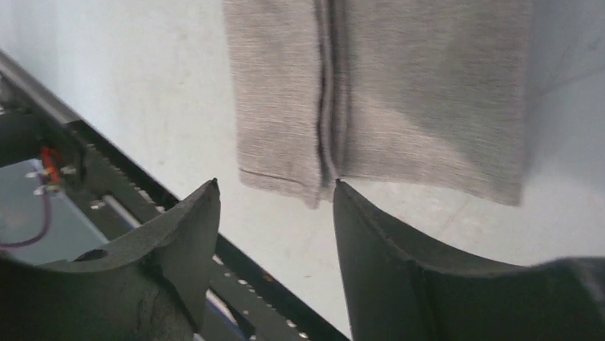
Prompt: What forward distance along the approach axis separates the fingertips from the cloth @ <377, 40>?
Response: 3.0 in

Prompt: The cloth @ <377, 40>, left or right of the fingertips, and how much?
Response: right: 2.1 in

